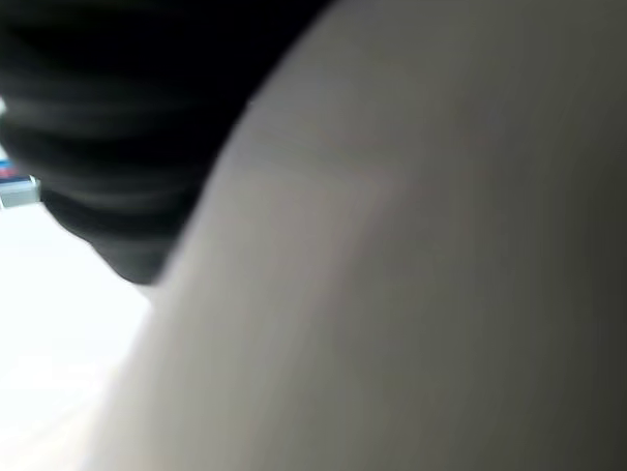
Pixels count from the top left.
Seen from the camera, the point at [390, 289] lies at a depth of 6 cm.
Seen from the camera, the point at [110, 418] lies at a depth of 7 cm.
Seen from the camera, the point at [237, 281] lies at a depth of 7 cm.
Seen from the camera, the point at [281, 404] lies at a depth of 6 cm.
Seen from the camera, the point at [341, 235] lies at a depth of 7 cm.
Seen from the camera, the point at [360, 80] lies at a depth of 7 cm.
